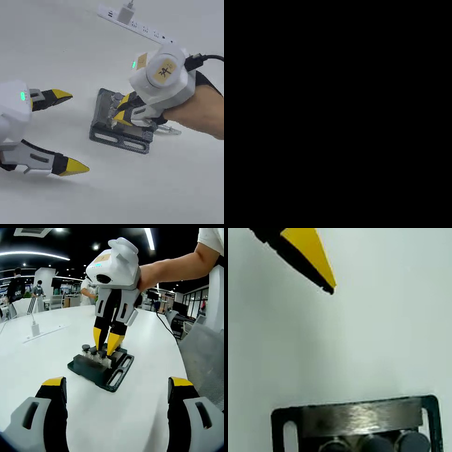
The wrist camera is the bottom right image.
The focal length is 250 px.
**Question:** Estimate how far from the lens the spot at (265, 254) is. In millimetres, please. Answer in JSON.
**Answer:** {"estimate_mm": 241}

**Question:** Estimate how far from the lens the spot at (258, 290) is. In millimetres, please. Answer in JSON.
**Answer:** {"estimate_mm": 226}

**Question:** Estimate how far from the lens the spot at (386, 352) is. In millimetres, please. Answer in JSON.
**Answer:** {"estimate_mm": 210}

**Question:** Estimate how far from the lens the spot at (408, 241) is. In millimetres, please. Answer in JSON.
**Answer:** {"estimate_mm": 251}

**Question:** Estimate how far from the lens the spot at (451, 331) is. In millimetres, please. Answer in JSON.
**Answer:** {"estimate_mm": 218}

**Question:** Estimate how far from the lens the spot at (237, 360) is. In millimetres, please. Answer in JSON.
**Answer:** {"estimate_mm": 203}

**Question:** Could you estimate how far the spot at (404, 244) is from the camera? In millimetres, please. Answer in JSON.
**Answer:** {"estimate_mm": 249}

